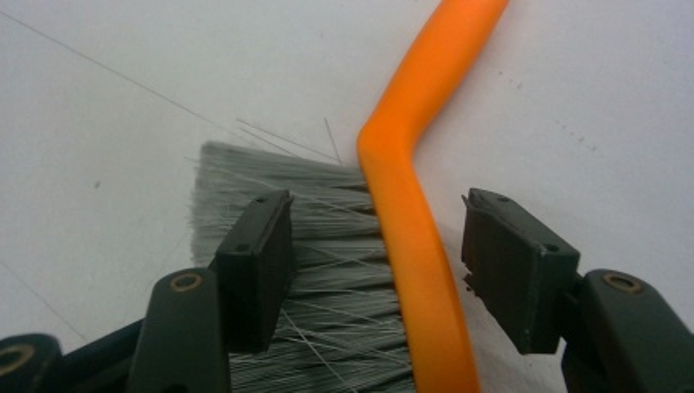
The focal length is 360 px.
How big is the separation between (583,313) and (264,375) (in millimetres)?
76

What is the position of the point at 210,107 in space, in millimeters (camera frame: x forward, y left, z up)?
(156, 60, 39)

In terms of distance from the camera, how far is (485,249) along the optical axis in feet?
0.276

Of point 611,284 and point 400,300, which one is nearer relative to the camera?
point 611,284

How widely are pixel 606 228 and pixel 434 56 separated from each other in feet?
0.257

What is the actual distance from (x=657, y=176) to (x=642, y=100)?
0.030 meters

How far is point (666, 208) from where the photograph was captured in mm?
112

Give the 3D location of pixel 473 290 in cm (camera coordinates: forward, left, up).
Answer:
(9.6, -3.4, -2.6)

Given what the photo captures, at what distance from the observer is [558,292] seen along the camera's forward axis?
0.067 metres

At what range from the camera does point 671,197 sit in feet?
0.372

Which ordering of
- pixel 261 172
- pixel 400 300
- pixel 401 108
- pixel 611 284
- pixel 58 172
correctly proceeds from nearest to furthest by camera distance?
pixel 611 284 < pixel 400 300 < pixel 401 108 < pixel 261 172 < pixel 58 172

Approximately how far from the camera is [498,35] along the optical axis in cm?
14.7

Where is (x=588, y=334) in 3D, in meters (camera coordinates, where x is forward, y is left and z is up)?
(0.061, -0.041, -0.024)

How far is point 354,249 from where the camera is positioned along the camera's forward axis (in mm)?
103

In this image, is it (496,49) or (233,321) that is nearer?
(233,321)

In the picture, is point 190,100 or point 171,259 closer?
point 171,259

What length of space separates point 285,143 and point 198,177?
0.038 m

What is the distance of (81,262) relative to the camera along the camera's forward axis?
13.7cm

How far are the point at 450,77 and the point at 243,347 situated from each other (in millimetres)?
100

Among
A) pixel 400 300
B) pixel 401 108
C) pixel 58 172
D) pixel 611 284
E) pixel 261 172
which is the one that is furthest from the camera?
pixel 58 172

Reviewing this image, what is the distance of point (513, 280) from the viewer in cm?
7.4

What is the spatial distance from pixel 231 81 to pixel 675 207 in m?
0.172

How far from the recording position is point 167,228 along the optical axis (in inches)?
5.40
